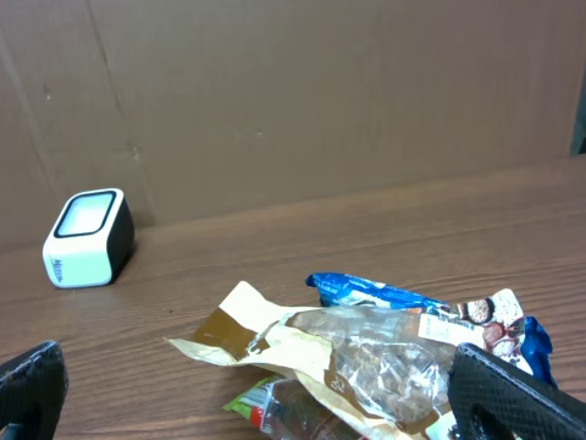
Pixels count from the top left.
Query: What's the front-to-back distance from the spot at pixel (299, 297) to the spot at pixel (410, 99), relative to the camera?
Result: 6.7 inches
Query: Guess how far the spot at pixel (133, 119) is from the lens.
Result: 22.1 inches
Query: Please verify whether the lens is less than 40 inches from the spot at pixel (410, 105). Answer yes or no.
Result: Yes
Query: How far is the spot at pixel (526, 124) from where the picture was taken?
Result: 24.3 inches
